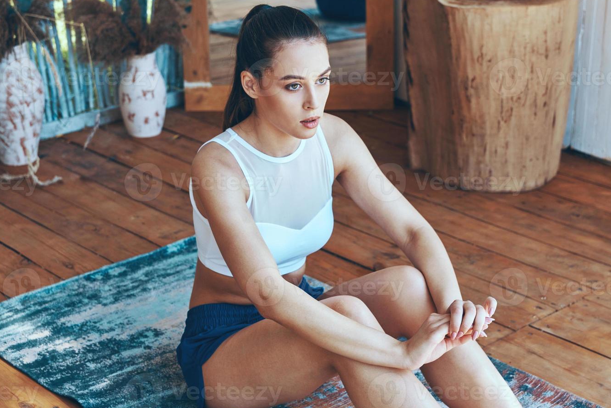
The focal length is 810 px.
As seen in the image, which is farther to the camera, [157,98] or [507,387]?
[157,98]

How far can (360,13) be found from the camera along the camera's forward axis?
3.69 metres

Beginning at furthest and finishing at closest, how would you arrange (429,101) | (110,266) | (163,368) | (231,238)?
(429,101)
(110,266)
(163,368)
(231,238)

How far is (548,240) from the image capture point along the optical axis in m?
2.64

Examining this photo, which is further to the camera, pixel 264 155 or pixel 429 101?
pixel 429 101

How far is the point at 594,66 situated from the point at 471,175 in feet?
2.19

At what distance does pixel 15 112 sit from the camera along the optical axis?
316 centimetres

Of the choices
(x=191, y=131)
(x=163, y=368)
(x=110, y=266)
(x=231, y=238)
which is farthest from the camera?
(x=191, y=131)

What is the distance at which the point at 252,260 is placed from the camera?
1495 millimetres

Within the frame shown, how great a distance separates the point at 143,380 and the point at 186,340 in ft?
0.87

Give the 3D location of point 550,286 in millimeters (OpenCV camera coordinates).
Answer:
(708, 237, 2352)

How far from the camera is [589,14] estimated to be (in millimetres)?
3076

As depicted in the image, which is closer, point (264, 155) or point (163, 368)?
point (264, 155)

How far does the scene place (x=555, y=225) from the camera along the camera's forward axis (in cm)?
274

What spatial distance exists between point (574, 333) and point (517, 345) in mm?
170

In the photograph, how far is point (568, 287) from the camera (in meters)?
2.34

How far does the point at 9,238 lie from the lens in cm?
269

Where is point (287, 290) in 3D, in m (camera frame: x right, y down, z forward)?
(-0.03, 0.16, 1.48)

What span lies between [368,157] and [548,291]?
83 cm

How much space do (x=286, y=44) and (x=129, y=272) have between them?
116 centimetres

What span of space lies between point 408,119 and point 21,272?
155cm

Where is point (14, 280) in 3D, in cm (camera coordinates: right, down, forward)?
(-87, 23, 241)

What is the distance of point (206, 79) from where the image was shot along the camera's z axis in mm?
3828
